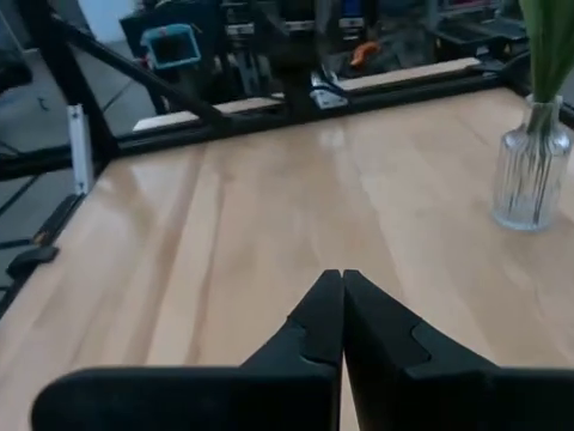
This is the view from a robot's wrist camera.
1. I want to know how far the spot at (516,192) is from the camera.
Approx. 35.9 cm
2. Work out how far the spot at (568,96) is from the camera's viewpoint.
Approx. 235.3 cm
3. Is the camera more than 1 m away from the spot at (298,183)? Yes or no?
No
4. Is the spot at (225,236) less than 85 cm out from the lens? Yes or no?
Yes
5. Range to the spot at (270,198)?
Approx. 51.6 cm
